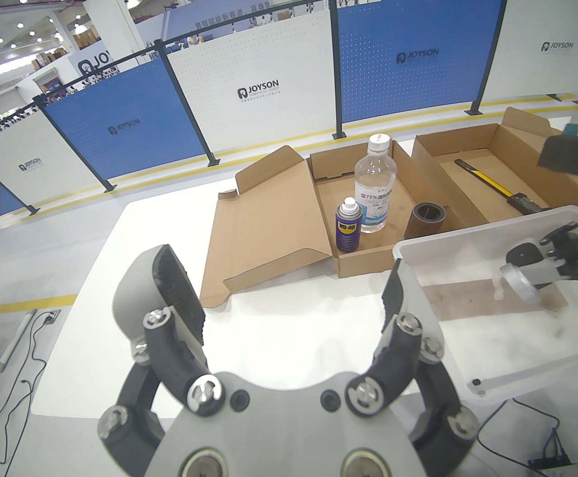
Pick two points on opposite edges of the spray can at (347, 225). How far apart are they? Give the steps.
Physical size ≈ 4.1 cm
Edges: (336, 225), (361, 225)
Size in the image = 361 - 336 = 25 px
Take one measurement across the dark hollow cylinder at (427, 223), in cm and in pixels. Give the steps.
Physical size ≈ 5.1 cm
Edges: (409, 218), (440, 228)
Size in the image = √((440 - 409)² + (228 - 218)²) = 33 px
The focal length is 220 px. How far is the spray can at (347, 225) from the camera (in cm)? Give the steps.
Depth = focal length · physical size / size in the image = 220 · 4.1 / 25 = 36.1 cm
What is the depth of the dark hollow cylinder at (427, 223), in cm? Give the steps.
Depth = focal length · physical size / size in the image = 220 · 5.1 / 33 = 34.0 cm
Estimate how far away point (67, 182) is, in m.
2.82
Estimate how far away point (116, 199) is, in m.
2.51
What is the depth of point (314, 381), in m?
0.30
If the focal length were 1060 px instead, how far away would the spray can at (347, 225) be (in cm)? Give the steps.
Depth = focal length · physical size / size in the image = 1060 · 4.1 / 25 = 173.8 cm
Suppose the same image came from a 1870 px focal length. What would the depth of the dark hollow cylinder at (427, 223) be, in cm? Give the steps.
Depth = focal length · physical size / size in the image = 1870 · 5.1 / 33 = 289.0 cm
